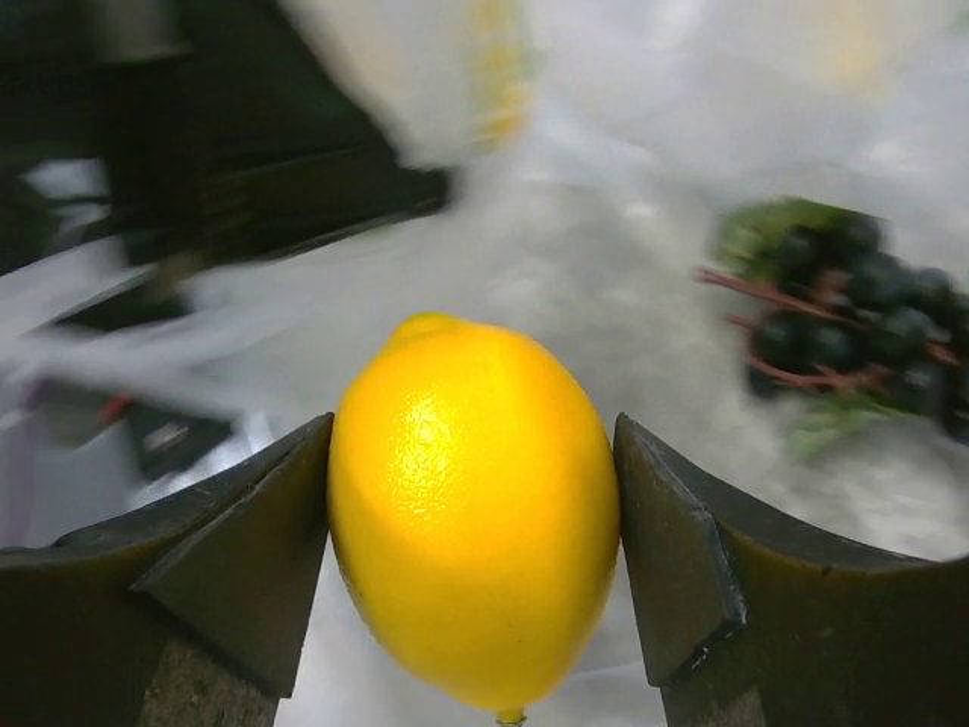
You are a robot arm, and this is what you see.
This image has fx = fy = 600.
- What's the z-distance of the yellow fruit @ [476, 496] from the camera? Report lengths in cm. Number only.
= 10.9
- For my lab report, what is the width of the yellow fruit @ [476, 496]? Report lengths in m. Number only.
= 0.065
